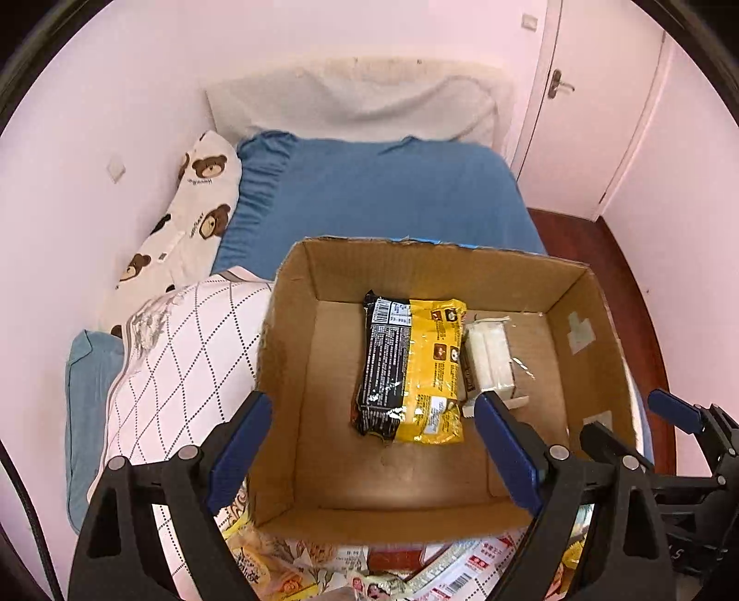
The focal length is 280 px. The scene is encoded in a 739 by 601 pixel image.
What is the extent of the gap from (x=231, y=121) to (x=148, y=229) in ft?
2.337

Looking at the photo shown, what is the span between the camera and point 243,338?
31.2cm

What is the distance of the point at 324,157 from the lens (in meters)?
1.095

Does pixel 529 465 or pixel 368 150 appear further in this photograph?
pixel 368 150

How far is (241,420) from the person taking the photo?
83 mm

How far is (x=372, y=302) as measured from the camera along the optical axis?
1.007 ft

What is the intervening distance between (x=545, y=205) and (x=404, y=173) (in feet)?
3.851

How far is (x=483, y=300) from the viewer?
1.065 ft

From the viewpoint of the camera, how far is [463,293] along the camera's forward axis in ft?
1.045

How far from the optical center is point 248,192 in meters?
1.006

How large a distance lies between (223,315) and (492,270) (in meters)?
0.324

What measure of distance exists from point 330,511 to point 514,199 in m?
1.134

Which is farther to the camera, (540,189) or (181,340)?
(540,189)

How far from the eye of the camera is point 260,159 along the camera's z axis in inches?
43.28

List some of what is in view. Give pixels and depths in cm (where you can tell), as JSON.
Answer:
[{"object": "door", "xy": [596, 116]}, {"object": "open cardboard box", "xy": [287, 370], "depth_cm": 22.9}, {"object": "diamond-pattern white quilt", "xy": [185, 352], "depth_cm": 30.7}, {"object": "pale wrapped bar", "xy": [490, 363], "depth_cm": 27.6}, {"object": "yellow packet", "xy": [434, 370], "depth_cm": 26.2}, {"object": "black packet", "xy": [381, 365], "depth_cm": 26.5}]

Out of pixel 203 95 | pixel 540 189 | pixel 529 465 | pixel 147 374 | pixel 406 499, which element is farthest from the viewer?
pixel 540 189

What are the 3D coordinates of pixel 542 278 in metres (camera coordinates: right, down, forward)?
(0.200, -0.037, 0.287)

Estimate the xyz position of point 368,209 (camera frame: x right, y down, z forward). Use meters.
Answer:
(-0.010, -0.344, 0.929)
